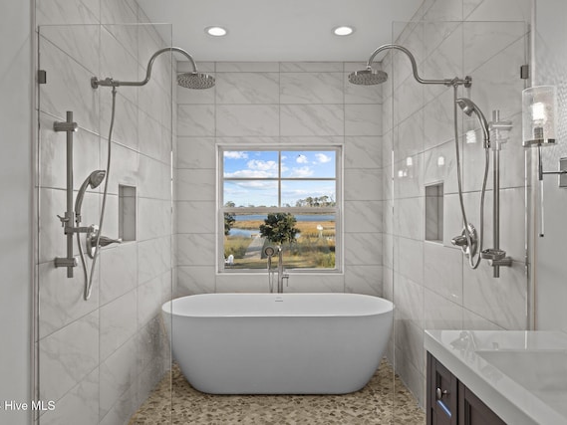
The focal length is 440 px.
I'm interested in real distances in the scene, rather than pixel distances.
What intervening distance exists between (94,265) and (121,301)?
0.22 meters

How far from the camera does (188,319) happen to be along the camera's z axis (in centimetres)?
327

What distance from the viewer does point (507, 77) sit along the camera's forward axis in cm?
202

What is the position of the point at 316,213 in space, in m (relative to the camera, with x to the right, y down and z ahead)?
(0.35, 0.01, 4.72)

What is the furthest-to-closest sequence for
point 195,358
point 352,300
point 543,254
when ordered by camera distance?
point 352,300 > point 195,358 > point 543,254

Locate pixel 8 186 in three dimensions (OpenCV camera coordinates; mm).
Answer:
(-1162, -109, 1876)

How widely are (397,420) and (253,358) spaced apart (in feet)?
4.16

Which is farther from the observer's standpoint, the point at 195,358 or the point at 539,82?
the point at 195,358

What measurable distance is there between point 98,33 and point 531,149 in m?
2.06

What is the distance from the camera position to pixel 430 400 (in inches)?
70.2

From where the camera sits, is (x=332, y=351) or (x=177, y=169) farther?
(x=177, y=169)

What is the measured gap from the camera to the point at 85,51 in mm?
2060

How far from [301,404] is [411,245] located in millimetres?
1699

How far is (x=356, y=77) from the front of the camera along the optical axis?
230 cm

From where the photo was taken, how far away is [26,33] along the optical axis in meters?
2.00

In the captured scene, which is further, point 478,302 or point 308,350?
point 308,350

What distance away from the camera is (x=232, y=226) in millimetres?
4695

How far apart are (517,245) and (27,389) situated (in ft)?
7.58

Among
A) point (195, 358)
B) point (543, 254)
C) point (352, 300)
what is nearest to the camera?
point (543, 254)

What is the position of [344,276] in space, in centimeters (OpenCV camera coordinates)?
(62, 65, 452)

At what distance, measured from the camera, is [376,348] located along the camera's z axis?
11.2 ft

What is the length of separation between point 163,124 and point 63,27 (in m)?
0.62

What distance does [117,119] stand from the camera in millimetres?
2046
